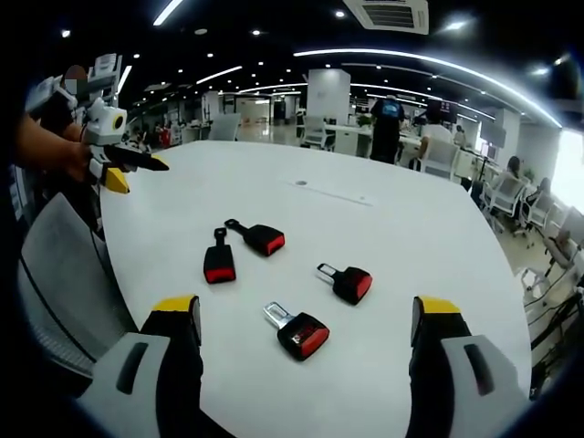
**Question:** From where this photo was taken, how far away is pixel x=376, y=231? Roughly is fine. Don't use digits.
**Answer:** Four hundred thirty-four millimetres

**Question:** For my depth test, please say which of pixel x=300, y=334 and pixel x=186, y=153 is the farther object.
**Answer:** Pixel x=186, y=153

**Question:** Camera distance of pixel x=399, y=336? Roughly is fine. Don't use digits.
**Answer:** Two hundred two millimetres

**Question:** How far is pixel x=233, y=108 from pixel x=399, y=336? Roughly is fine. Don't use digits.
**Answer:** Seven thousand five hundred ninety millimetres

**Question:** Tell me the distance between the camera and pixel x=441, y=197. Roughly is fine. Don't use digits.
**Answer:** Six hundred sixty-three millimetres

**Question:** Pixel x=300, y=334 to pixel x=186, y=153, how far? Roughly is fine. Don't use digits.
**Answer:** One thousand five hundred fifty-nine millimetres

